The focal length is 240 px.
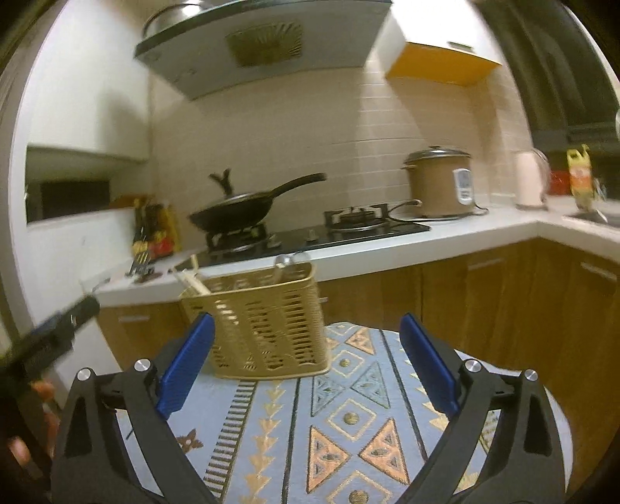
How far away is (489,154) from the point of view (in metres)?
0.923

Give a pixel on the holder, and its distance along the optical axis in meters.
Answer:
[267, 322], 0.280 meters

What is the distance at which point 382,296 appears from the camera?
520 millimetres

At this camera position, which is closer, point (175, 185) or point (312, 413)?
point (312, 413)

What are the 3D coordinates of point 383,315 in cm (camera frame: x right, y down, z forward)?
(17.7, 14.9, 53.2)

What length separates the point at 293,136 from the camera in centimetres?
97.6

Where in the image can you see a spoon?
(285, 261)

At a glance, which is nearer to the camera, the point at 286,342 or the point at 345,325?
the point at 286,342

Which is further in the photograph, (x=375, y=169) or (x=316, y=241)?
(x=375, y=169)

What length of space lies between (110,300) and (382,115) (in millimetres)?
1287

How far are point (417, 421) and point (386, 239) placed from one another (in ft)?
1.394

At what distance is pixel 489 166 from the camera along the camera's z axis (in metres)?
0.953

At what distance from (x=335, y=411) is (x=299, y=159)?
3.193 feet

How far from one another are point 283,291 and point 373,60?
1229 mm

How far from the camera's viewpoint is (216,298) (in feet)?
0.902

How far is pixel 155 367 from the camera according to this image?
0.066m

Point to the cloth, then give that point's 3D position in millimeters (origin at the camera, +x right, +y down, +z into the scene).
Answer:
(349,419), at (45, 184, 214)

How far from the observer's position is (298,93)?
927mm

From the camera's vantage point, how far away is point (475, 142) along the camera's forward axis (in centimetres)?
95.7

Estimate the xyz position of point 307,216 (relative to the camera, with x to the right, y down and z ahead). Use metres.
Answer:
(-0.004, -0.161, 1.052)
